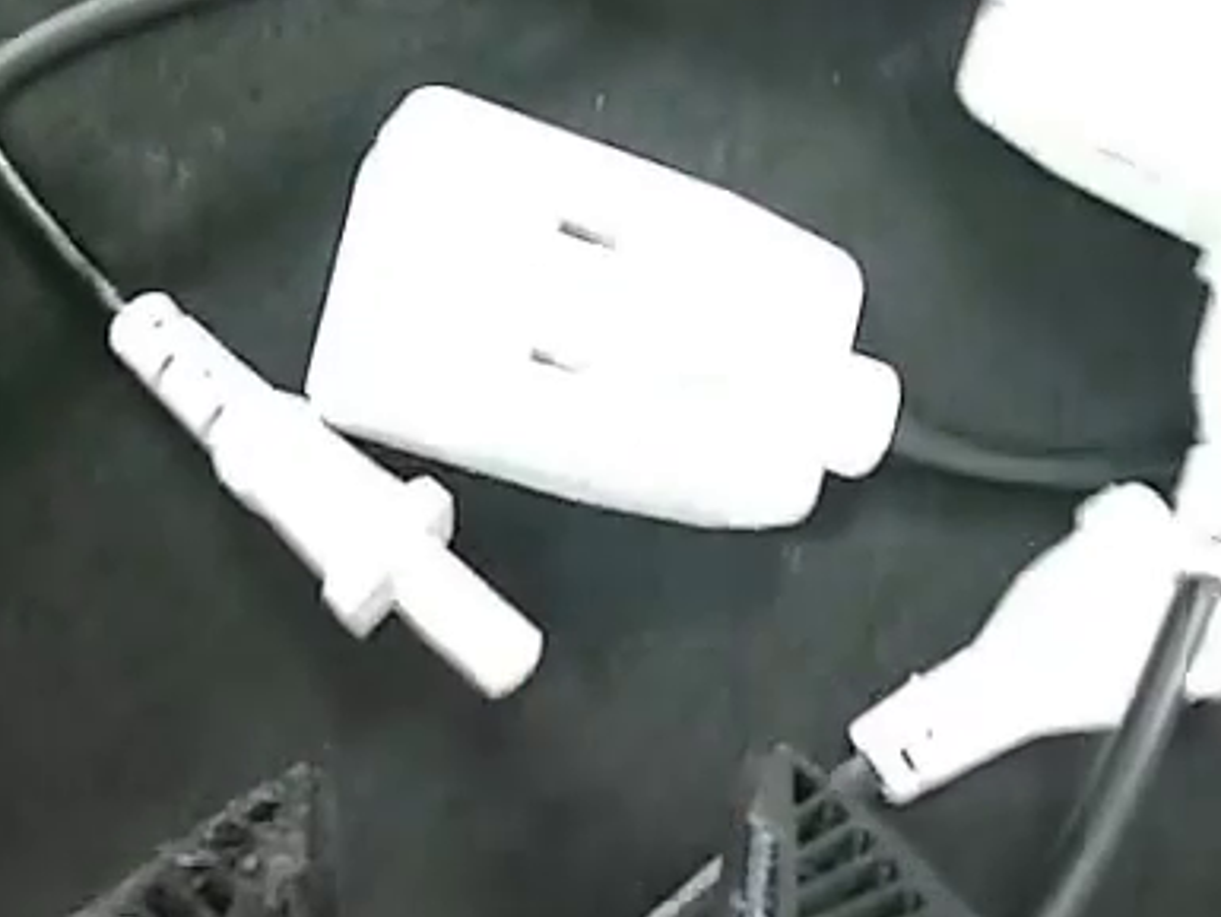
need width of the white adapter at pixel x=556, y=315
32 mm.
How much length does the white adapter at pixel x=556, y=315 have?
58 mm.
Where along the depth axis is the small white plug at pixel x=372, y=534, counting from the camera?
137 mm.
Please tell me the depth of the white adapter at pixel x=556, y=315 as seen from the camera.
133 mm.
